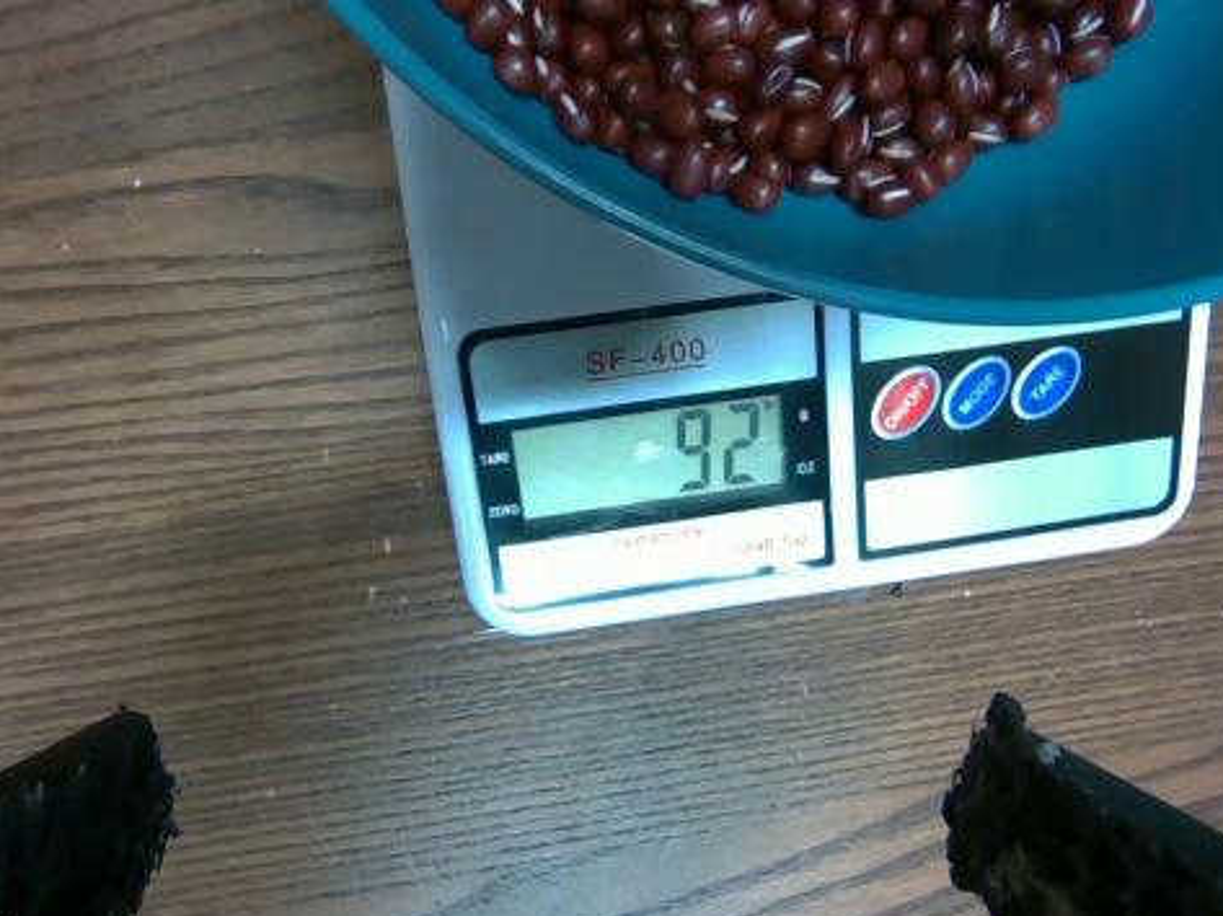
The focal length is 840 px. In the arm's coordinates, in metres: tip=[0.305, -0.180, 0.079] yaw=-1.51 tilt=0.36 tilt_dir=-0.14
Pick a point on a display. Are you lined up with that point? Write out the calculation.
Display: at (652, 454)
Going straight down, the gripper lands at: (546, 600)
Offset right in the image ~ 0.021 m
Offset up in the image ~ 0.030 m
Image right, in the arm's axes = (cos(yaw), sin(yaw)) = (cos(-1.51), sin(-1.51)) = (0.061, -0.998)
Image up, in the arm's axes = (-sin(yaw), cos(yaw)) = (0.998, 0.061)
Move = offset right * image right + offset up * image up = 0.021 * (0.061, -0.998) + 0.030 * (0.998, 0.061) = (0.031, -0.019) m
New position = tip + move = (0.305, -0.180) + (0.031, -0.019) = (0.336, -0.199) m
Distance to move = sqrt(0.031**2 + (-0.019)**2) = 0.036 m
Lined up (within 0.02 m)? 0.036 >= 0.02, so no
